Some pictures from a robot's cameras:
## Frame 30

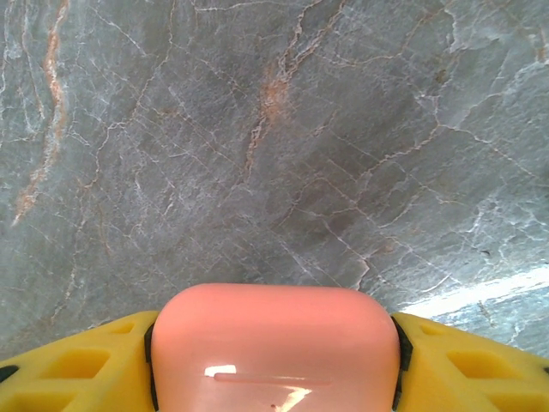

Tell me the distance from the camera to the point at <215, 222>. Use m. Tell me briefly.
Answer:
0.15 meters or so.
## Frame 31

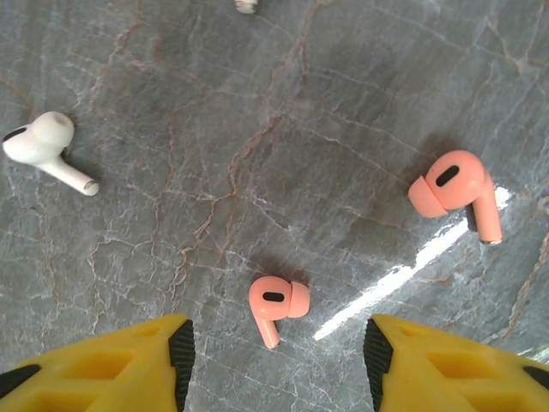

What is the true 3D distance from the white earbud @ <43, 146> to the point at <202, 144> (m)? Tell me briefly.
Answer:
Somewhere around 0.05 meters.
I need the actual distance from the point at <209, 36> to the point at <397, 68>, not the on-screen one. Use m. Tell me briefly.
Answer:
It's about 0.06 meters.
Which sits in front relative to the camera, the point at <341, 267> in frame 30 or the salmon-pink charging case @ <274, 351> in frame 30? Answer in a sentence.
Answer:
The salmon-pink charging case @ <274, 351> in frame 30 is closer to the camera.
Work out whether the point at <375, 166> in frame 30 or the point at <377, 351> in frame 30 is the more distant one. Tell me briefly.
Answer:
The farther one is the point at <375, 166> in frame 30.
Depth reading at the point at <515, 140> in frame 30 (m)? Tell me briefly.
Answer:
Its depth is about 0.11 meters.
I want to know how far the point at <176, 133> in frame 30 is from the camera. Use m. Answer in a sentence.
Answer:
The camera is 0.15 meters from the point at <176, 133> in frame 30.
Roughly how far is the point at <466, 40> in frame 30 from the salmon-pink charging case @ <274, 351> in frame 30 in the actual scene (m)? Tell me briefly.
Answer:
It's about 0.11 meters.
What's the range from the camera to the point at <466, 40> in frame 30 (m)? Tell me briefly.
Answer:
That's 0.10 meters.
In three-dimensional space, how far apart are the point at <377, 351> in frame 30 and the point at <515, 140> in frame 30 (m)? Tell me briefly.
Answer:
approx 0.08 meters
